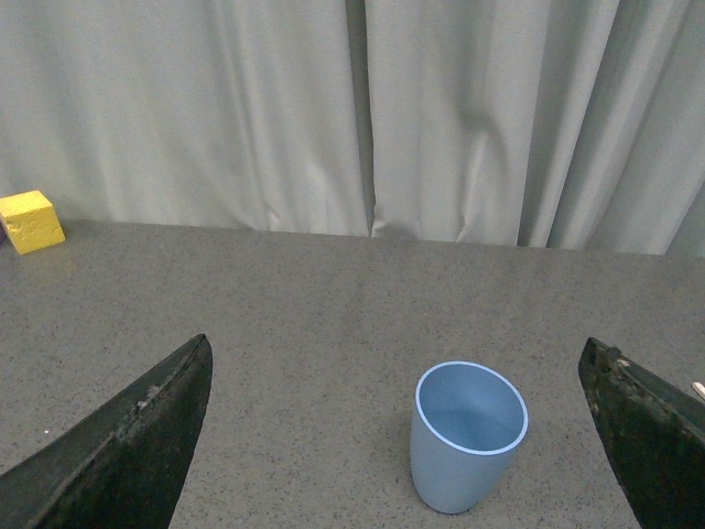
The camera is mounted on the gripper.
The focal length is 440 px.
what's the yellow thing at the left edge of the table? It's a yellow block with a slightly rough surface.
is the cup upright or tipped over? upright
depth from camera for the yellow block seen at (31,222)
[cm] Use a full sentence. The depth of the yellow block seen at (31,222) is 60.2 centimeters.
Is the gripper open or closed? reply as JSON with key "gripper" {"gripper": "open"}
